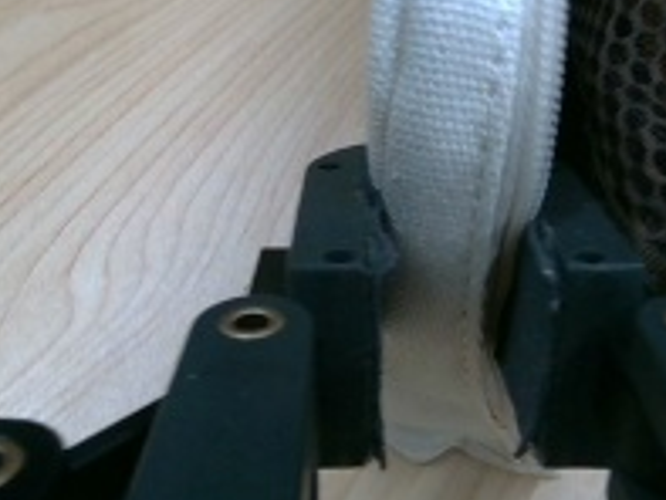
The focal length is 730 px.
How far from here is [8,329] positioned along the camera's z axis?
0.501ft

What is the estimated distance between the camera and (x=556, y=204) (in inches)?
3.49

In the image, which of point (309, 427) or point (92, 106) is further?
point (92, 106)

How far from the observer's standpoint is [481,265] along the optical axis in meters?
0.087

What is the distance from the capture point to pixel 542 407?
0.271 feet

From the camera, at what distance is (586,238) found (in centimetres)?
8.1

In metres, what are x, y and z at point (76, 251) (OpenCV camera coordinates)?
(-0.056, 0.000, 0.164)

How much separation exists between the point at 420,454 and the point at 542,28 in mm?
86

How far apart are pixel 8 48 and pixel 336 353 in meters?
0.159

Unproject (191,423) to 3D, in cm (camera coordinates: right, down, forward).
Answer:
(-1.2, 1.5, 6.3)

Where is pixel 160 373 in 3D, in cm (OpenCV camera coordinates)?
(-3.4, 2.4, 14.8)

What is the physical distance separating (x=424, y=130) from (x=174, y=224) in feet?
0.327

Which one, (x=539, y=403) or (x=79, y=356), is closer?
(x=539, y=403)

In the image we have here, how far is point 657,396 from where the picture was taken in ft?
0.221

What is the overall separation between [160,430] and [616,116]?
0.073 metres

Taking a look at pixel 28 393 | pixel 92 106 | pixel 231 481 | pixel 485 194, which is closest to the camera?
pixel 231 481

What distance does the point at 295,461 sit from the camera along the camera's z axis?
0.059 meters

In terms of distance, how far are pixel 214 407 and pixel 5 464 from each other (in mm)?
18

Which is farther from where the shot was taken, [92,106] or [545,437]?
[92,106]

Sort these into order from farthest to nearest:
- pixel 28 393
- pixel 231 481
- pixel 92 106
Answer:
pixel 92 106 → pixel 28 393 → pixel 231 481

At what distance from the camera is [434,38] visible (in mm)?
75

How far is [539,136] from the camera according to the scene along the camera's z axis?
8.0 centimetres
